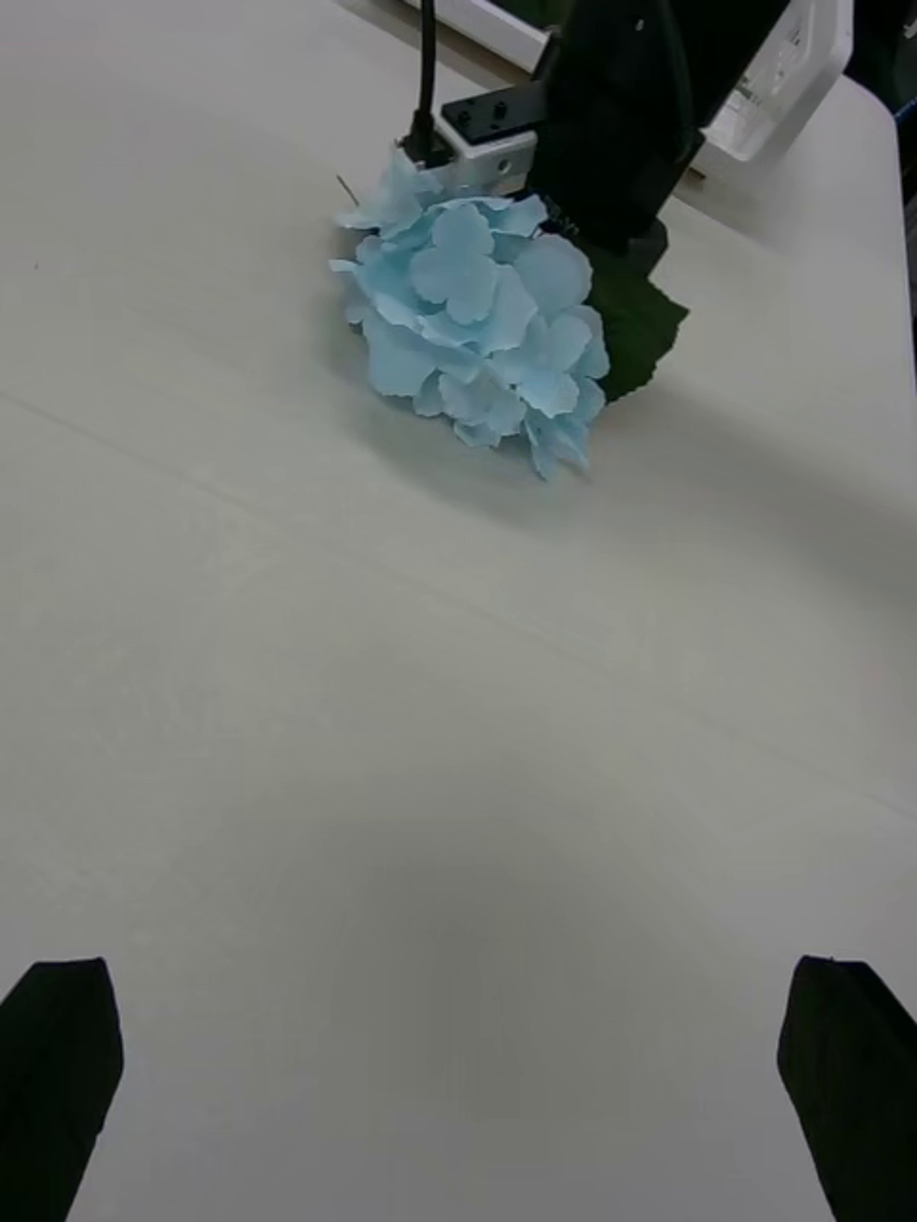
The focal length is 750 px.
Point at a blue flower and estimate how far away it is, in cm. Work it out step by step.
Position in the image: (486, 319)
Opposite edges: (438, 414), (508, 200)
Span in pixels = √((508 - 438)² + (414 - 200)²) = 225 px
True span ≈ 10.5 cm
Distance from the camera = focal length × true span / span in pixels = 750 × 10.5 / 225 = 35.0 cm
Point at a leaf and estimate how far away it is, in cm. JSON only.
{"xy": [640, 325], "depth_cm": 39.9}
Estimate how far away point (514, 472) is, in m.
0.399
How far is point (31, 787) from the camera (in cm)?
25.8
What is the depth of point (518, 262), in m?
0.351
